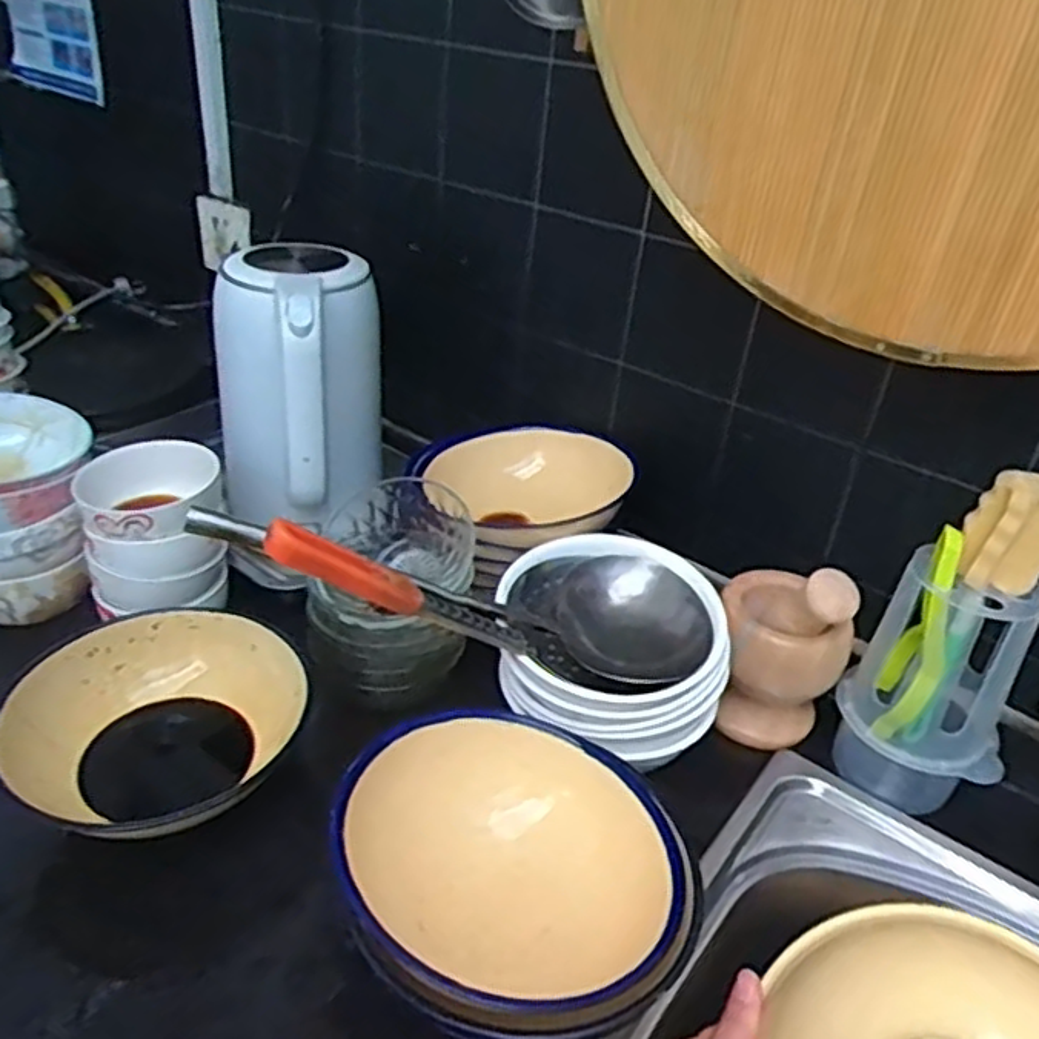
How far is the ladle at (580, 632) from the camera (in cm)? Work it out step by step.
Edges: (185, 530), (689, 586)
Physical span ≈ 31.3 cm
Span in pixels = √((689 - 185)² + (586 - 530)²) = 507 px
Focal length ≈ 870 px
Depth = focal length × physical span / span in pixels = 870 × 31.3 / 507 = 53.7 cm
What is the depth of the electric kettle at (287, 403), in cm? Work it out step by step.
Edges: (295, 242), (304, 526)
Physical span ≈ 25.1 cm
Span in pixels = √((304 - 295)² + (526 - 242)²) = 284 px
Depth = focal length × physical span / span in pixels = 870 × 25.1 / 284 = 76.9 cm
